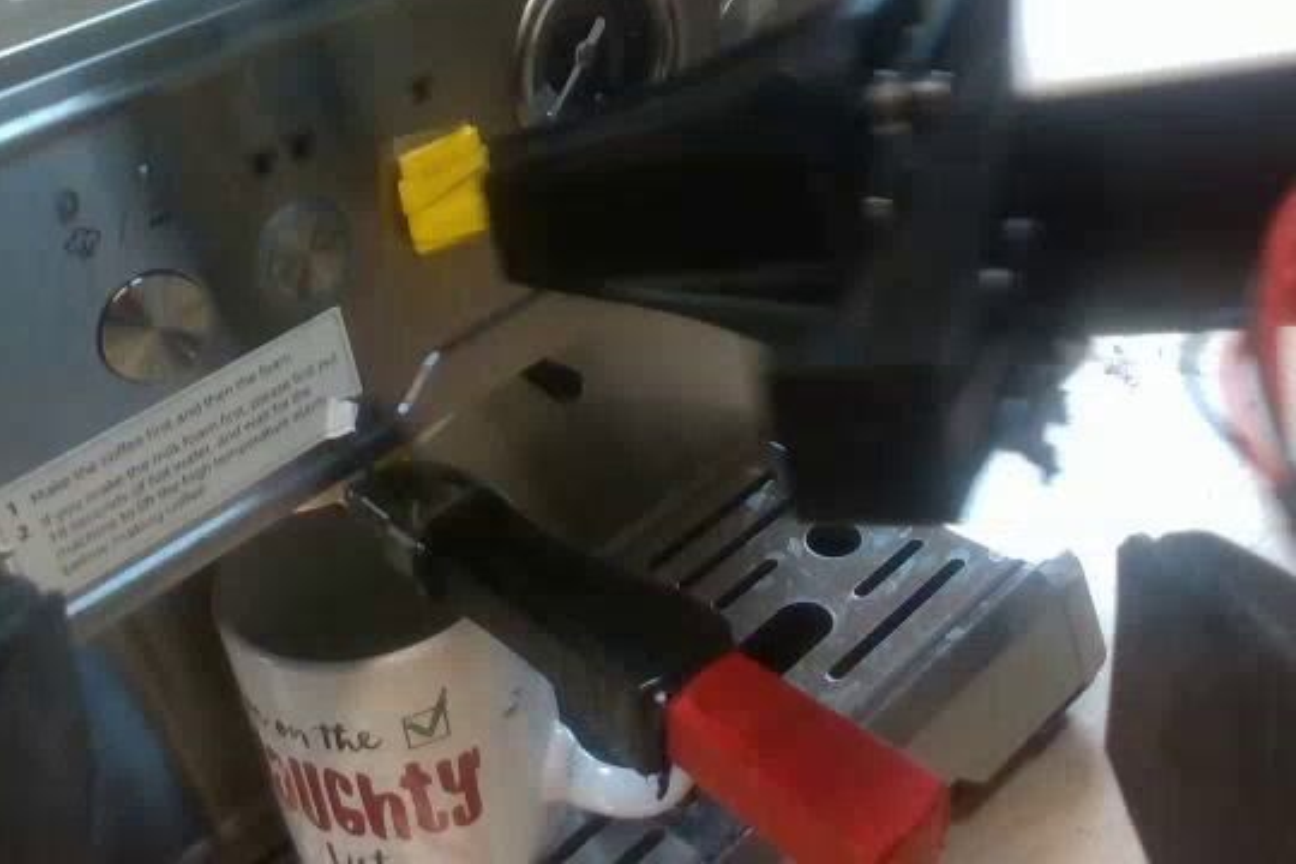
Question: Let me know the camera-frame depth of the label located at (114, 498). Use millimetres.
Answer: It's about 242 millimetres away.

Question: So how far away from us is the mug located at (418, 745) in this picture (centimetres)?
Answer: The mug located at (418, 745) sits about 35.3 centimetres away.

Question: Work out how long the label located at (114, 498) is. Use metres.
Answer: 0.068 metres end to end.

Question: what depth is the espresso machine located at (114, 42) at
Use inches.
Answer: 8.6 inches from the camera.

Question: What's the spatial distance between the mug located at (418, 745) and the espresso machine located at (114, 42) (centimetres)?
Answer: Roughly 20.0 centimetres.

